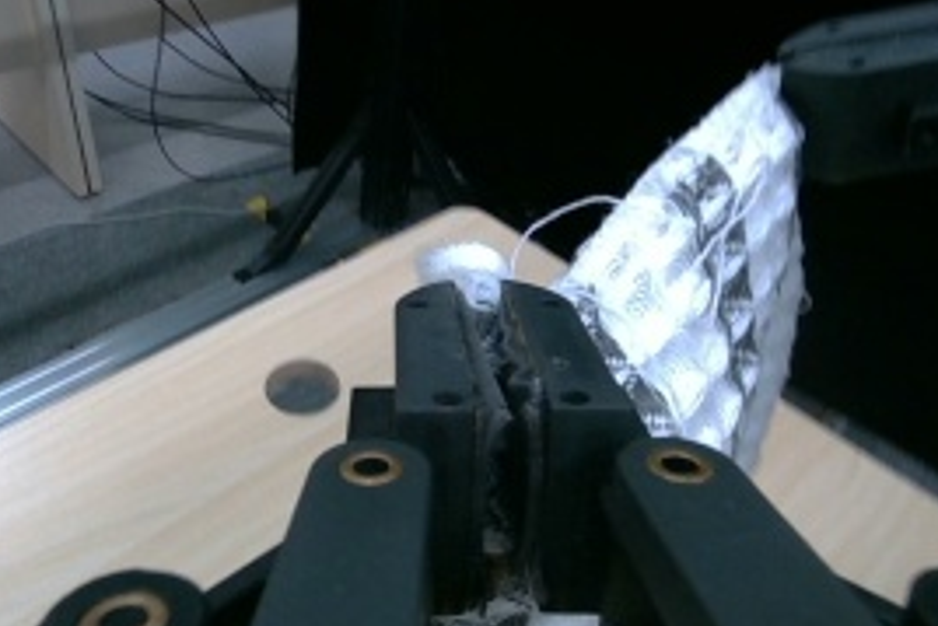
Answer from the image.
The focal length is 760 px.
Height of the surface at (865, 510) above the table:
0.000 meters
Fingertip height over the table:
0.294 meters
